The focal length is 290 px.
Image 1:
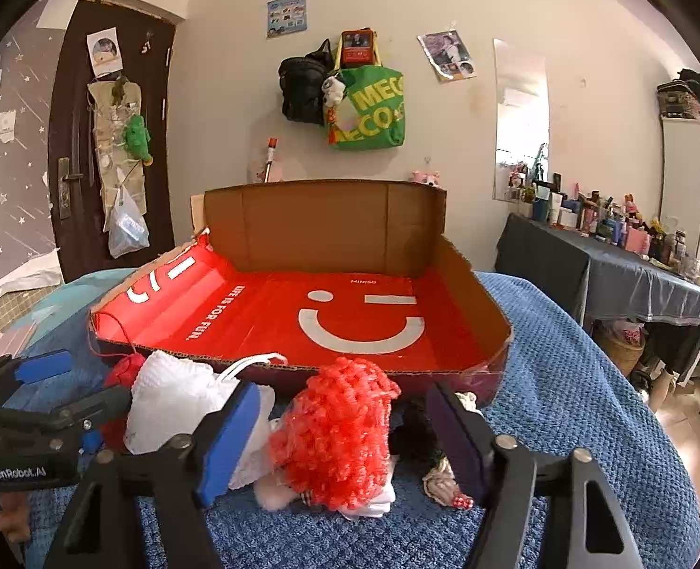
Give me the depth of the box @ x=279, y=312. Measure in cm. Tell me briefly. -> The box @ x=279, y=312 appears at a camera distance of 31.6 cm.
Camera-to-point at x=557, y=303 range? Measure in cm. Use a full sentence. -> From the lens, the point at x=557, y=303 is about 76.8 cm away.
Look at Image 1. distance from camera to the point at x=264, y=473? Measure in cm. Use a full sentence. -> Along the camera's viewing axis, the point at x=264, y=473 is 11.7 cm out.
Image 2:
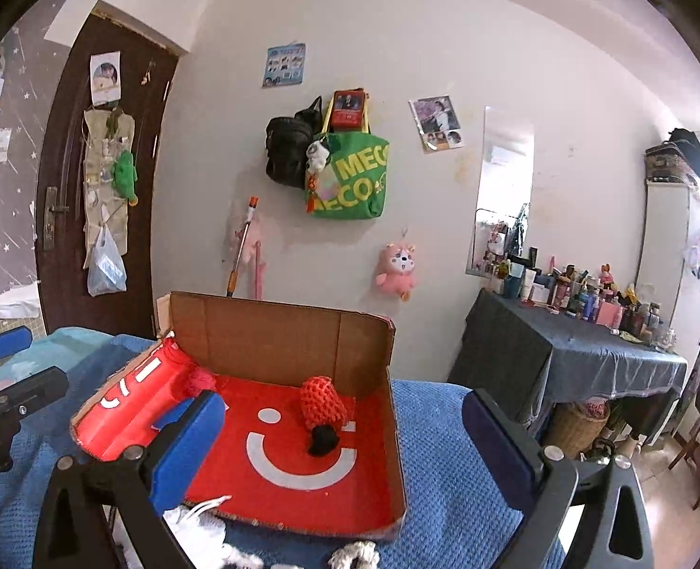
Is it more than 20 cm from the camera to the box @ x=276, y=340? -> Yep.
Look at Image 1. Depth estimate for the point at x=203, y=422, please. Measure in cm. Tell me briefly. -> The depth of the point at x=203, y=422 is 7.4 cm.
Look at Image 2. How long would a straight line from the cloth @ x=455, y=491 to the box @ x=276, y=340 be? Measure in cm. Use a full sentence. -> The box @ x=276, y=340 lies at a distance from the cloth @ x=455, y=491 of about 32.3 cm.
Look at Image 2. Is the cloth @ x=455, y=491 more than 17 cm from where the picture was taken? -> Yep.
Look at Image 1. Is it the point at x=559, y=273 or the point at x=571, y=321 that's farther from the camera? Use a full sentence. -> Of the point at x=559, y=273 and the point at x=571, y=321, the camera is farther from the point at x=559, y=273.
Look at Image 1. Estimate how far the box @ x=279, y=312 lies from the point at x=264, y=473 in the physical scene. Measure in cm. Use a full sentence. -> The distance from the point at x=264, y=473 to the box @ x=279, y=312 is 21.2 cm.
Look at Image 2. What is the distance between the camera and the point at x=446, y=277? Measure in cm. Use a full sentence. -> The estimated depth of the point at x=446, y=277 from the camera is 134.1 cm.
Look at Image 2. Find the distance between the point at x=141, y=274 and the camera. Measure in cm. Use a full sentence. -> From the lens, the point at x=141, y=274 is about 135.1 cm away.
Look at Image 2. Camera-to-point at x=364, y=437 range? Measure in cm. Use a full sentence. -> Along the camera's viewing axis, the point at x=364, y=437 is 33.6 cm out.
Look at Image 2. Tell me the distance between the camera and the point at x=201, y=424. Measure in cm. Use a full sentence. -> Measured from the camera, the point at x=201, y=424 is 8.1 cm away.
